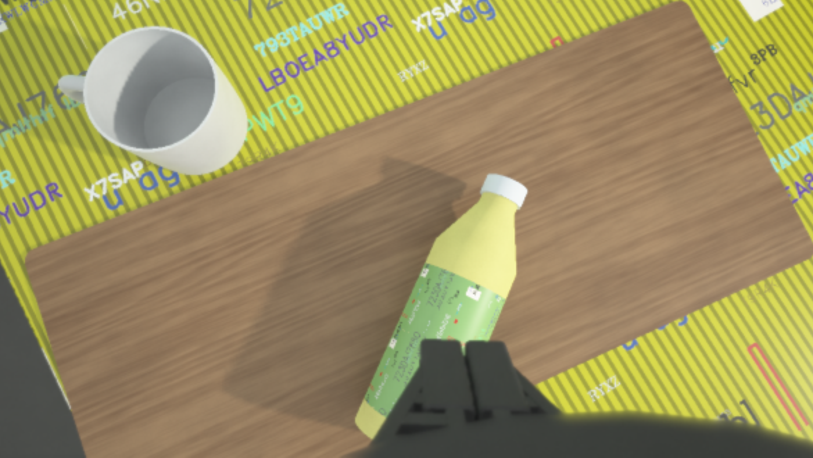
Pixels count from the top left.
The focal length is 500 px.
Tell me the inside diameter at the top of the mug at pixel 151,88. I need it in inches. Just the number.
3
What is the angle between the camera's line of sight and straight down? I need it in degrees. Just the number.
7
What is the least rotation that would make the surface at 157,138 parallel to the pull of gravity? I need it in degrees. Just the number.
90
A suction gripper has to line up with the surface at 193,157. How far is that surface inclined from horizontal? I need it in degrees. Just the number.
89
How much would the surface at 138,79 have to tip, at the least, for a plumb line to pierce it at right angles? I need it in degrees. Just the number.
88
